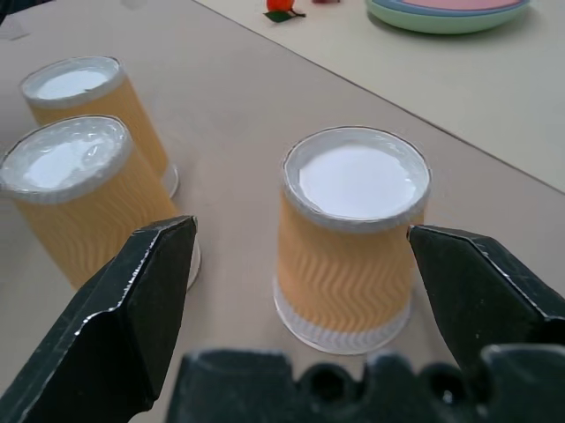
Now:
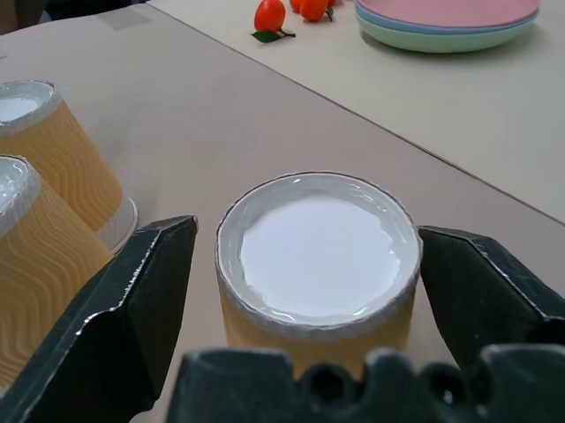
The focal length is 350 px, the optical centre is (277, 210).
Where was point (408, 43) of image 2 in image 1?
[412, 24]
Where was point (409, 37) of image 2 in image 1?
[414, 19]
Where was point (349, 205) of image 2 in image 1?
[376, 151]
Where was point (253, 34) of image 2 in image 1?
[266, 14]
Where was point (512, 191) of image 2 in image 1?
[501, 156]
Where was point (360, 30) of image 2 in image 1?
[367, 11]
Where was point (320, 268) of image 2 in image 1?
[360, 191]
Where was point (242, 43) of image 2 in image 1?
[255, 22]
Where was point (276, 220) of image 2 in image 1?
[323, 162]
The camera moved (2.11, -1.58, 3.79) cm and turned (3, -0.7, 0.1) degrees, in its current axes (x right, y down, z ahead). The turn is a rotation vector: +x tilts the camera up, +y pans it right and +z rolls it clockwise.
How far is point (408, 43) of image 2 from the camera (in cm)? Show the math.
Match in image 1: (412, 24)
Lens distortion: small
Corrected for the turn = (412, 24) rotated by (-3, 0.7, -0.1) degrees = (413, 46)
Shift in x = 413 − 408 = 5 px, too small to triangulate
Depth by eye ≈ 34.6 cm
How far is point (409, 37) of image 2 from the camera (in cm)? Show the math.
Match in image 1: (414, 19)
Lens distortion: small
Corrected for the turn = (414, 19) rotated by (-3, 0.7, -0.1) degrees = (415, 41)
Shift in x = 415 − 409 = 6 px, too small to triangulate
Depth by eye ≈ 34.0 cm
